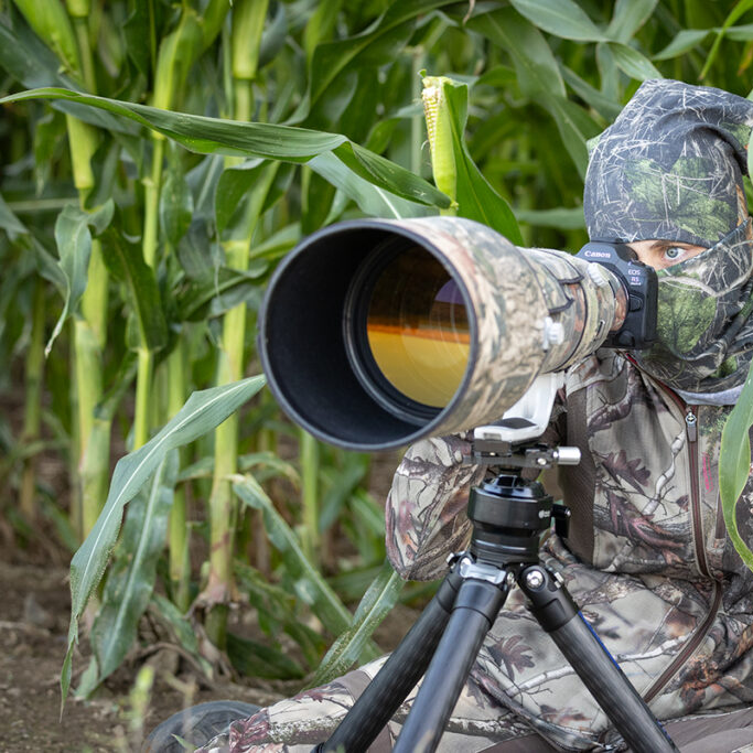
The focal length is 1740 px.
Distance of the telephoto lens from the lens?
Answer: Approximately 1.47 meters
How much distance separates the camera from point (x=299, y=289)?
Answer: Approximately 1.44 meters
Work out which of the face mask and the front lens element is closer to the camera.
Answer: The front lens element
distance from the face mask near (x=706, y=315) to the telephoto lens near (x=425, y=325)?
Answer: Approximately 0.37 meters
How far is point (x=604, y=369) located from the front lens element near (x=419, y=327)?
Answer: Approximately 0.40 meters
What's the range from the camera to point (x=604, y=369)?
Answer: Approximately 1.83 meters
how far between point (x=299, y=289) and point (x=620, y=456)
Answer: Approximately 0.50 meters
